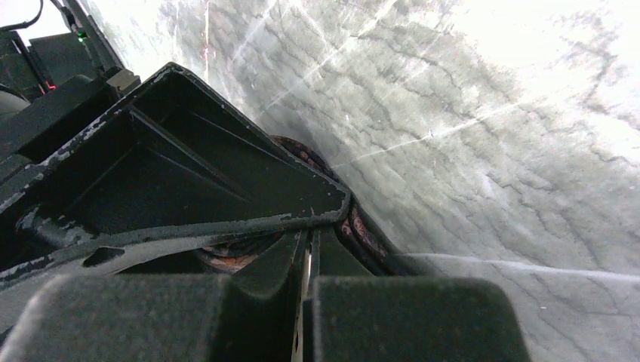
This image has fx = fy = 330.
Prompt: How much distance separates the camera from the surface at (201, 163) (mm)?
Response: 107 millimetres

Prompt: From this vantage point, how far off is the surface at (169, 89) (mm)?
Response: 113 millimetres

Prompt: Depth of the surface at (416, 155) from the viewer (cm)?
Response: 10 centimetres

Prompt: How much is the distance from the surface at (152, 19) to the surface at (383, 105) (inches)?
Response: 8 inches

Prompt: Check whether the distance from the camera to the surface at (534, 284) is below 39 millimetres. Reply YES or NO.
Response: NO

